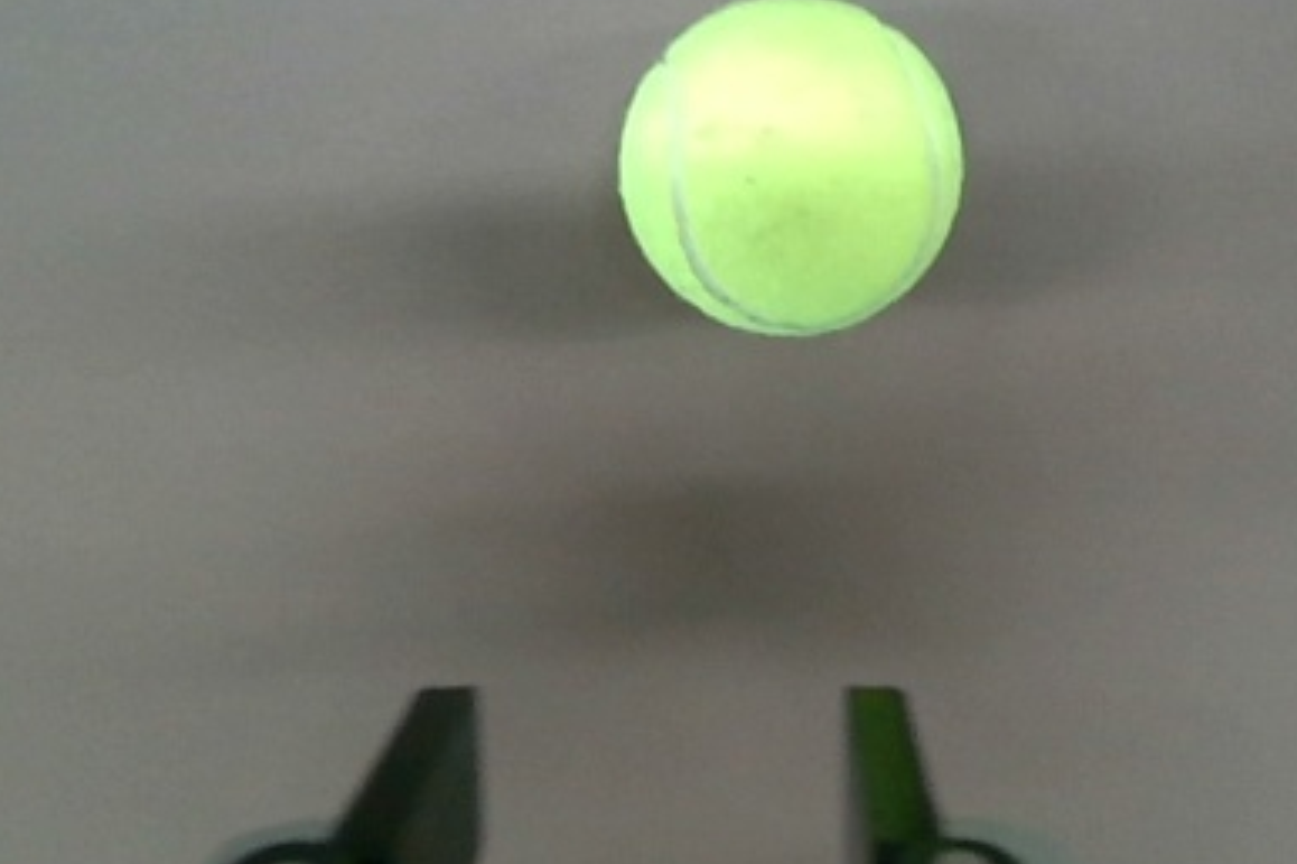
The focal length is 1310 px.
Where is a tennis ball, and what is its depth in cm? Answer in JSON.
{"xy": [787, 166], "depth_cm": 22.5}
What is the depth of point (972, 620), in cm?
30.3
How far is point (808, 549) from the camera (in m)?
0.298
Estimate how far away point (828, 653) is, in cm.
30.4
